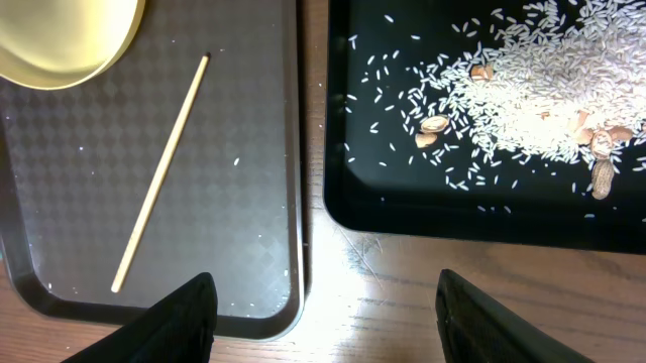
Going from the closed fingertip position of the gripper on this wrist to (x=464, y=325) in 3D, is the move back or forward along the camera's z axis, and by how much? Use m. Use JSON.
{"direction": "back", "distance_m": 0.020}

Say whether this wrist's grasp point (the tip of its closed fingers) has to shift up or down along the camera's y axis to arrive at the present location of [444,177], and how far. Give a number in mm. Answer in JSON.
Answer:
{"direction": "up", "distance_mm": 36}

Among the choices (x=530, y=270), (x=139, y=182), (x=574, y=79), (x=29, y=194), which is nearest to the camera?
(x=574, y=79)

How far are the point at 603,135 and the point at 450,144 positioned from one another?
10.0 centimetres

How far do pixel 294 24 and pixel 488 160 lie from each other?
0.174m

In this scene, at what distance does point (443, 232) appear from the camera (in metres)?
0.231

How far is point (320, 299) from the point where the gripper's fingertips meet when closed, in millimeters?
206

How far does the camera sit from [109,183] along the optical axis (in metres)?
0.296

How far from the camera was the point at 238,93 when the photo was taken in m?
0.260

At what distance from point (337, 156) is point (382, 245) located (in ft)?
0.271

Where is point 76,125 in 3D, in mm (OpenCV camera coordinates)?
(-218, -49, 290)

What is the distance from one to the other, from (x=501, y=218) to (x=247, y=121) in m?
0.209

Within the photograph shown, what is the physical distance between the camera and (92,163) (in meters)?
0.295

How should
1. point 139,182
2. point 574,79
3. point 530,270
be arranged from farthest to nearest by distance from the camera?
point 139,182 > point 530,270 > point 574,79

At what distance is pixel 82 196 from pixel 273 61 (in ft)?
0.725

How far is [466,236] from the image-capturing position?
22.5 centimetres

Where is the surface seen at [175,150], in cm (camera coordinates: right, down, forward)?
(-12.4, -2.5, 27.9)

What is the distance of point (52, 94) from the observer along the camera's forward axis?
0.944 ft

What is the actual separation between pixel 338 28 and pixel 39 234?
34.4 cm

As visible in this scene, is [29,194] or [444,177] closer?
[444,177]

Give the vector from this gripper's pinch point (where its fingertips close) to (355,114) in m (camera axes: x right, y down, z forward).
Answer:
(0.027, -0.084, 0.154)

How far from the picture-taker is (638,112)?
0.217 meters

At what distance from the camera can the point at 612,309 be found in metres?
0.249

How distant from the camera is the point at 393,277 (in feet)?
0.897

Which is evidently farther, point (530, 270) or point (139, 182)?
point (139, 182)

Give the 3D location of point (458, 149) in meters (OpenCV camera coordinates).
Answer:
(0.103, -0.022, 0.241)

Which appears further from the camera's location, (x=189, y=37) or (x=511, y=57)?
(x=189, y=37)
